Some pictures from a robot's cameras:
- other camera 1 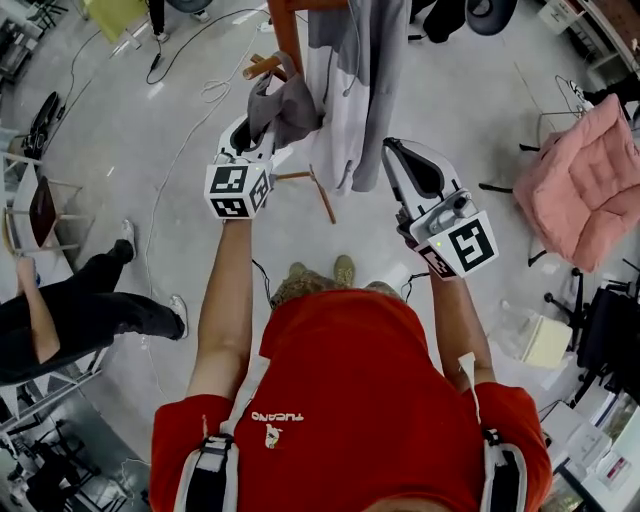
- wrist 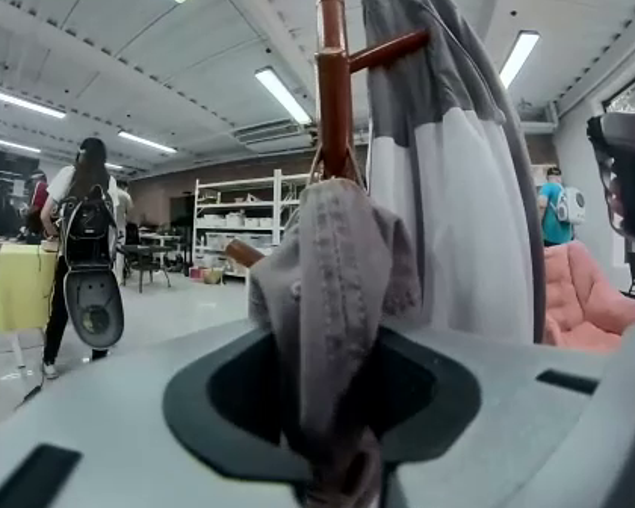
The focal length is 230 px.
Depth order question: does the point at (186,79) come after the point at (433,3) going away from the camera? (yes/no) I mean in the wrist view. yes
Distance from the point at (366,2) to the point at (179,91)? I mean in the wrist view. 3.31 metres
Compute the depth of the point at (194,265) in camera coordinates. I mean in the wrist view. 4.07 metres
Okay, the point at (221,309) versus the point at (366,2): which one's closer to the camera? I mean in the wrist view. the point at (366,2)
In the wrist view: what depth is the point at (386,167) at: 0.18 metres
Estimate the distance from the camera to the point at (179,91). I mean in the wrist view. 2.22 metres
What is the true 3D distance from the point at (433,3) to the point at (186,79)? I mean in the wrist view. 3.08 metres
